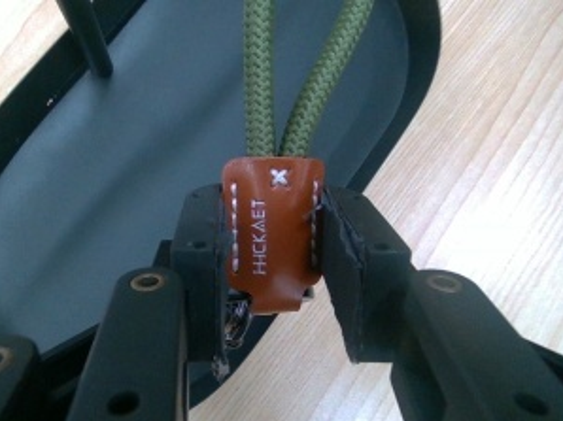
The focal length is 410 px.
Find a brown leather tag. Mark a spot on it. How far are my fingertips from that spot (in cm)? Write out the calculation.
Where the fingertips would meet: pixel (265, 208), depth ~ 10.8 cm
Brown leather tag: pixel (271, 184), depth ~ 9.7 cm
Ahead = object depth - fingertip depth = 9.7 - 10.8 = -1.1 cm
Right of the fingertips ~ 0.1 cm
Down from the fingertips ~ -0.5 cm
Distance = sqrt(ahead**2 + right**2 + down**2) = sqrt((-1.1)**2 + 0.1**2 + (-0.5)**2) = 1.2 cm
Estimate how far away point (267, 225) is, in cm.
9.8
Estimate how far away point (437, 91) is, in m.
0.237
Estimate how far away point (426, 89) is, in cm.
23.5
